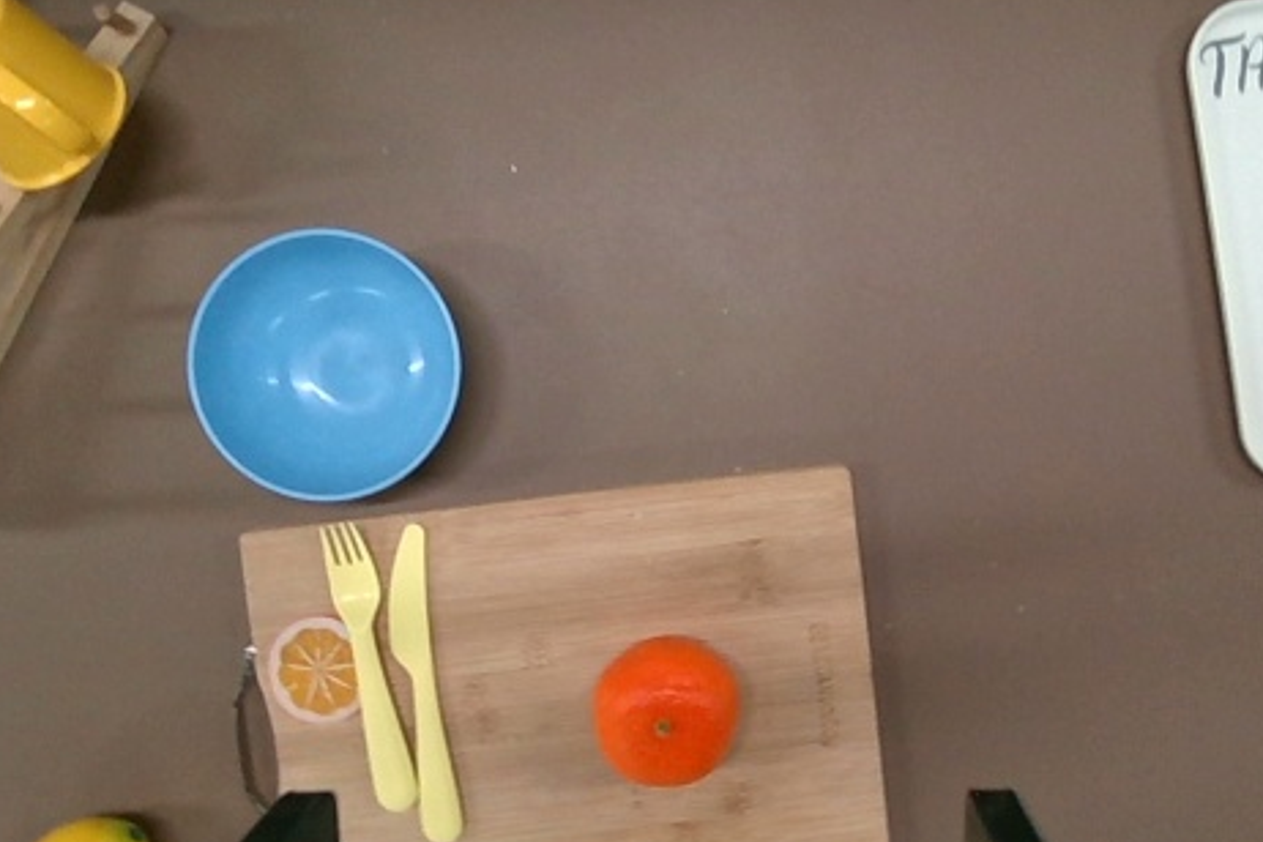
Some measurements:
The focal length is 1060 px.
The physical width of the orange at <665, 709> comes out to 7 centimeters.
